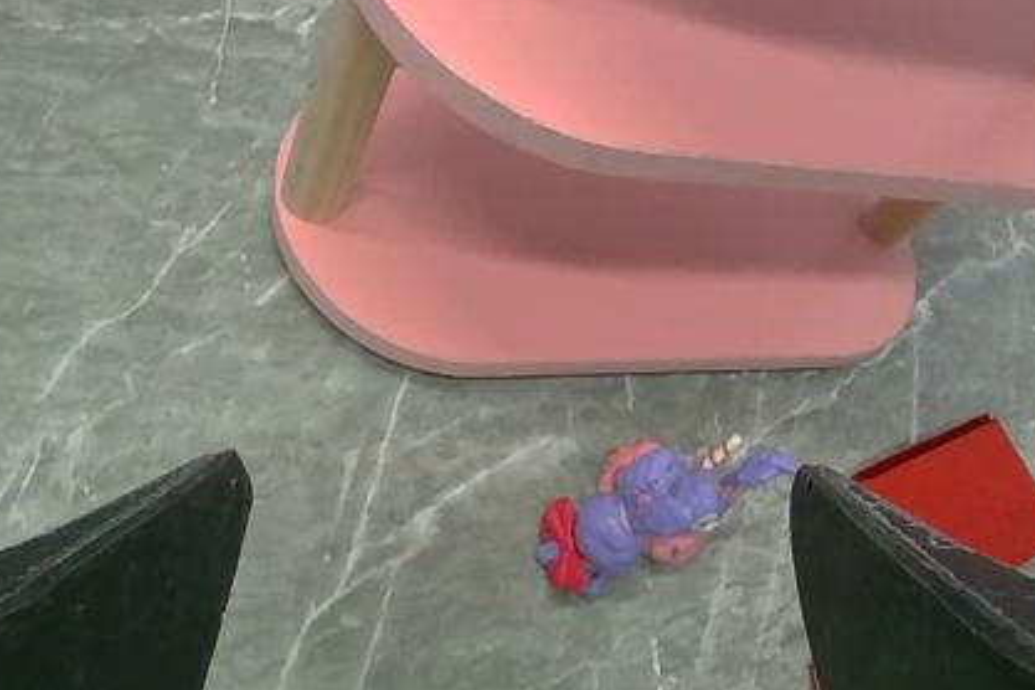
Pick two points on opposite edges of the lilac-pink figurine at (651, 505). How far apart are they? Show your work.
True span ≈ 11.3 cm
Edge pixels: (556, 586), (733, 437)
Span in pixels = √((733 - 556)² + (586 - 437)²) = 231 px
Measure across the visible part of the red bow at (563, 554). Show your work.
True span ≈ 4.2 cm
Edge pixels: (553, 502), (571, 592)
Span in pixels = √((571 - 553)² + (592 - 502)²) = 92 px
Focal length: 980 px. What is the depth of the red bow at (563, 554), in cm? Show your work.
Distance from the camera = focal length · true span / span in pixels = 980 · 4.2 / 92 = 44.7 cm
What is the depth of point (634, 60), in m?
0.344
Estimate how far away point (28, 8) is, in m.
0.484
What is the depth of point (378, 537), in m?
0.432
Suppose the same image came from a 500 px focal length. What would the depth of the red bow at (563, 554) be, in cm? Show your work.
Distance from the camera = focal length · true span / span in pixels = 500 · 4.2 / 92 = 22.8 cm
